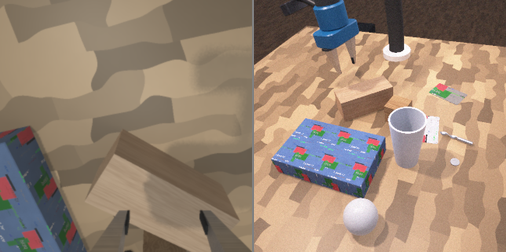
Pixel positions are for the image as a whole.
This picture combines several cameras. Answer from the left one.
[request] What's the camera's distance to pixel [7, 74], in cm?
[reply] Depth: 22.9 centimetres.
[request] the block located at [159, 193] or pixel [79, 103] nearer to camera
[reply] The block located at [159, 193] is closer to the camera.
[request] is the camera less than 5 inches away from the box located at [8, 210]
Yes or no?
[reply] no
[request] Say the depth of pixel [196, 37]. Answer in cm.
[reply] Maybe 19.8 centimetres.
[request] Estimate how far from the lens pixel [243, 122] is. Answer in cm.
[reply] Roughly 21.9 centimetres.
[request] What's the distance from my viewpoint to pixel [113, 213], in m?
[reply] Pixel [113, 213] sits about 0.203 metres away.
